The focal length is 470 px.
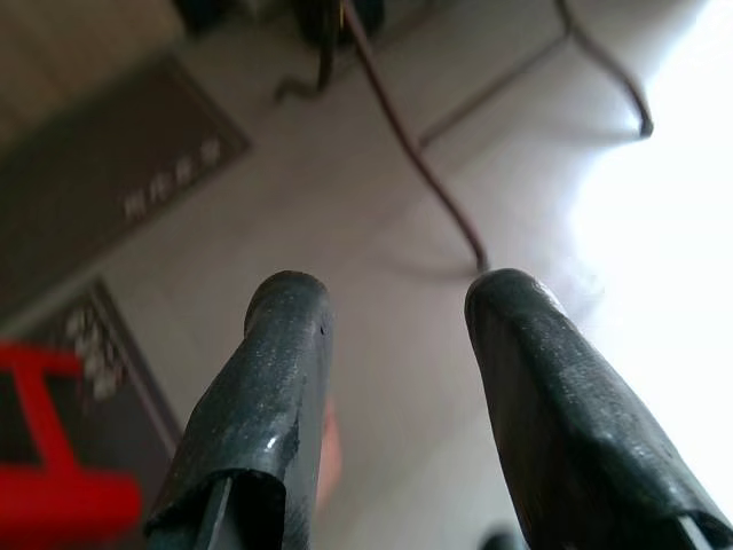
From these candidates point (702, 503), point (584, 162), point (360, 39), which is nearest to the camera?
point (702, 503)

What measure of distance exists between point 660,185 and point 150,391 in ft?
3.113

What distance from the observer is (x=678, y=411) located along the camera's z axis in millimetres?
633

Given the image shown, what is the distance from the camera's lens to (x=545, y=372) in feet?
0.210

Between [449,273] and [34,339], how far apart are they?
0.783 metres

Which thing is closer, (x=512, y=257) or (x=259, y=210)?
(x=512, y=257)

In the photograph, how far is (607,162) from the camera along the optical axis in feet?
2.711

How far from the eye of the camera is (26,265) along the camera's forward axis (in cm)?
93.7

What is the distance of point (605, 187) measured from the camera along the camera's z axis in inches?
31.80

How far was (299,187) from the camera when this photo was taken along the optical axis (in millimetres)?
905

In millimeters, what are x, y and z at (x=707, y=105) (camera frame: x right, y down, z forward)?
(607, -307, 836)

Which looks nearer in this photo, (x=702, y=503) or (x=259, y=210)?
(x=702, y=503)

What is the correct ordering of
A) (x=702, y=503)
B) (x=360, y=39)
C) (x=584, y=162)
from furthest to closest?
1. (x=584, y=162)
2. (x=360, y=39)
3. (x=702, y=503)

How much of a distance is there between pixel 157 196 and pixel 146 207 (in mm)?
33

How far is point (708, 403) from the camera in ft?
2.072

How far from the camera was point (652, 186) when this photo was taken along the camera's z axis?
79.4 centimetres

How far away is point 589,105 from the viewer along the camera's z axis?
87.8cm

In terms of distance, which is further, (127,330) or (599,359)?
(127,330)

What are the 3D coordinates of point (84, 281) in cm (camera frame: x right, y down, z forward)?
(-56.4, 1.2, 89.9)

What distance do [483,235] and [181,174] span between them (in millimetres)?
633

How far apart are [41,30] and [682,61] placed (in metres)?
1.299

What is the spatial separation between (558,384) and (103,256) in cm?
102.2

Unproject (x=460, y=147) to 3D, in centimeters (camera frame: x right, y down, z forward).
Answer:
(16.9, -24.3, 88.3)
